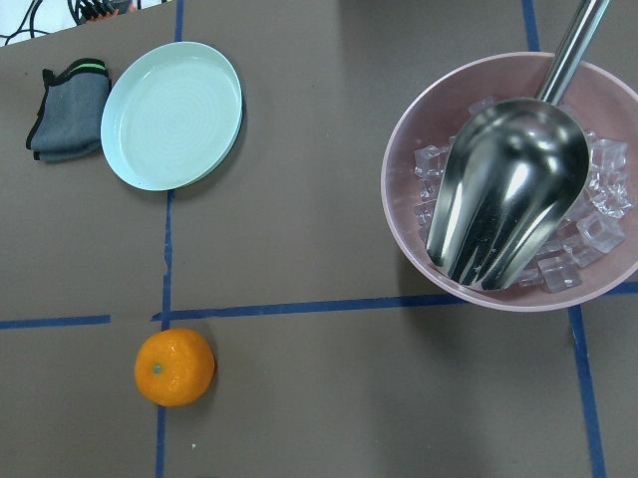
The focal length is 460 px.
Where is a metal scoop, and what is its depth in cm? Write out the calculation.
Pixel: (516, 169)
Edge pixels: (485, 108), (585, 179)
Span in pixels = √((585 - 485)² + (179 - 108)²) = 123 px
Actual span ≈ 8.9 cm
Distance = focal length · actual span / span in pixels = 460 · 8.9 / 123 = 33.3 cm
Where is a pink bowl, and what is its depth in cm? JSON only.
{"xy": [603, 102], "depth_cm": 36.2}
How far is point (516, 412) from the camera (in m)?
0.393
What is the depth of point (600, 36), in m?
0.437
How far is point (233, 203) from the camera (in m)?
0.511
